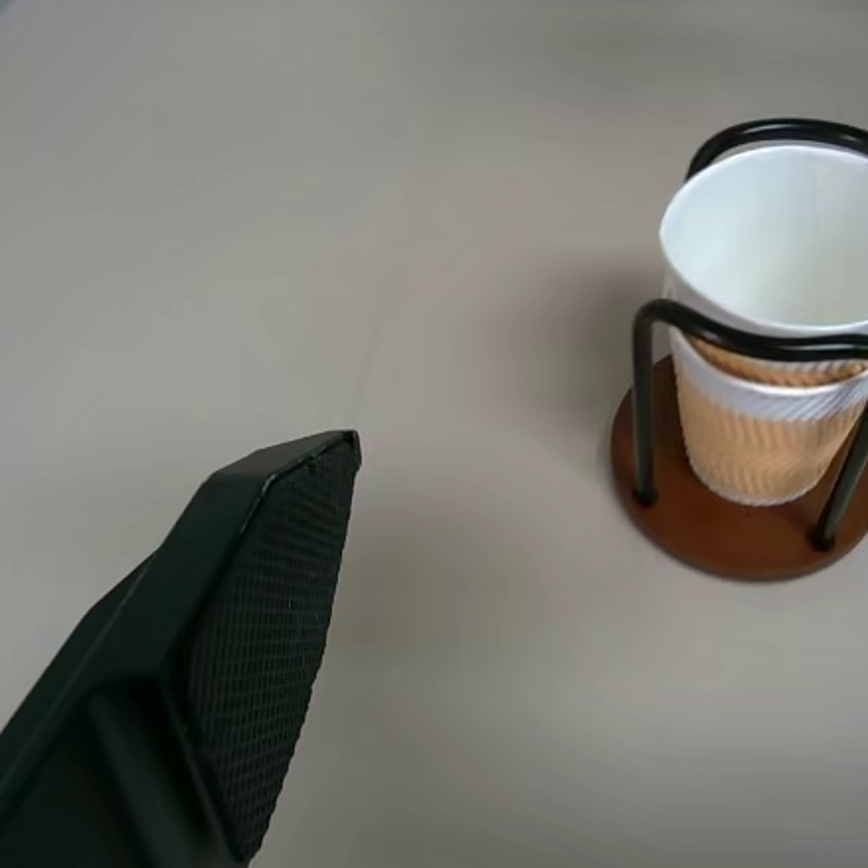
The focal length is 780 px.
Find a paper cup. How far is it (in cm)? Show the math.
Pixel: (762, 441)
Edge pixels: (680, 411), (843, 442)
Span in pixels = sqrt((843 - 680)^2 + (442 - 411)^2) = 166 px
Actual span: about 5.0 cm
Distance from the camera = focal length * actual span / span in pixels = 780 * 5.0 / 166 = 23.5 cm
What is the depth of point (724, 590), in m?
0.266
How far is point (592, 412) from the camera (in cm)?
30.6
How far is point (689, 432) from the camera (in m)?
0.259
